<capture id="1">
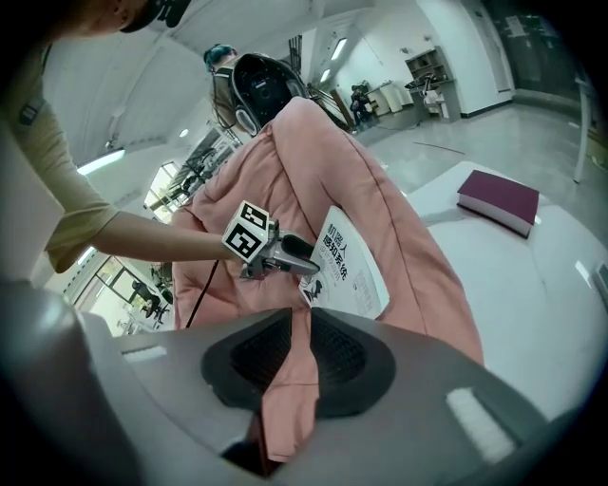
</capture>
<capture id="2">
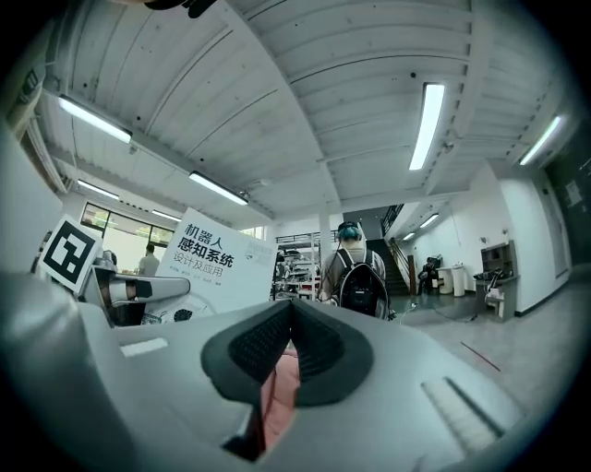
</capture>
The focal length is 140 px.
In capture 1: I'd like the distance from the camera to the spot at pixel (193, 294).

approx. 0.37 metres

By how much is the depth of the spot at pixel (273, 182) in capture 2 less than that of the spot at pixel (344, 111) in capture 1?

0.48 metres

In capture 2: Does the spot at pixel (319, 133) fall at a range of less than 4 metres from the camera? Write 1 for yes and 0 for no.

1

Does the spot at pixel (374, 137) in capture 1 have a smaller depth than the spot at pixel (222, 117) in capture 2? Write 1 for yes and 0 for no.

0

